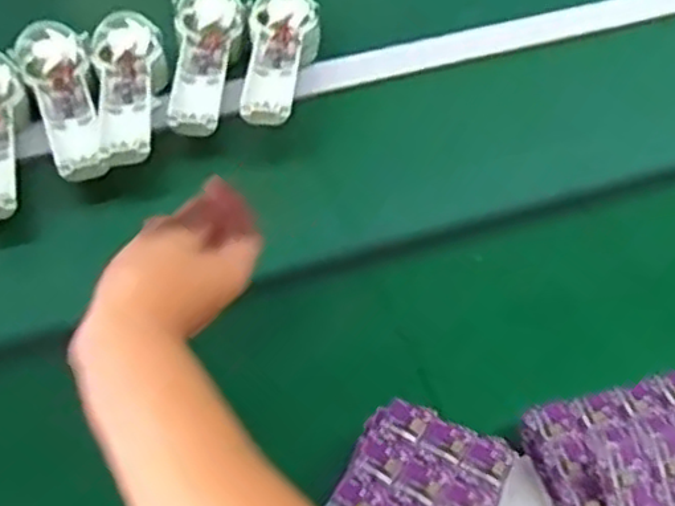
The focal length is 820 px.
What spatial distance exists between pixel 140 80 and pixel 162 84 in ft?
0.101

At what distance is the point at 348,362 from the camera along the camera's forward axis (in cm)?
62.1

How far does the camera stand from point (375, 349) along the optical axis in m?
0.627

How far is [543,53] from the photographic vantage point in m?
0.774

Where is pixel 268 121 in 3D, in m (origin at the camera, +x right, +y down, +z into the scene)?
(-0.055, -0.105, 0.676)

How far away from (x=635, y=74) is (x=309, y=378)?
18.73 inches

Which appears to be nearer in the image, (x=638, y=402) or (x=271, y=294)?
(x=638, y=402)

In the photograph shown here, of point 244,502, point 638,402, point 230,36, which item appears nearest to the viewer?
point 244,502

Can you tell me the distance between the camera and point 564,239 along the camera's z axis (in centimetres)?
63.5

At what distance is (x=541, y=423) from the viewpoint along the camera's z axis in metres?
0.494

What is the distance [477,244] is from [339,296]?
11.5 cm

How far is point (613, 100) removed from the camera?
0.838 metres

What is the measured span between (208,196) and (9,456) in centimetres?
28.6

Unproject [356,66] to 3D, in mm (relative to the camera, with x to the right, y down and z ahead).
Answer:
(19, -168, 765)

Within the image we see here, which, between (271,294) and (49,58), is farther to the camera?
(49,58)

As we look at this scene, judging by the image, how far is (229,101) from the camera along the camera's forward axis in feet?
2.371

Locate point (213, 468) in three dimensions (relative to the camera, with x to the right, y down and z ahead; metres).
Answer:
(-0.063, 0.111, 0.416)

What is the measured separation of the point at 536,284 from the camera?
0.641m

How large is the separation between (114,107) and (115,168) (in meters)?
0.068

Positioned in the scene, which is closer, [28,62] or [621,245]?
[621,245]

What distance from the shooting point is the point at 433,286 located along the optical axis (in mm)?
630

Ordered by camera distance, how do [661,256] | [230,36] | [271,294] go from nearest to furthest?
[271,294] → [661,256] → [230,36]

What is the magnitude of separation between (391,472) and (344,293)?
20.1cm
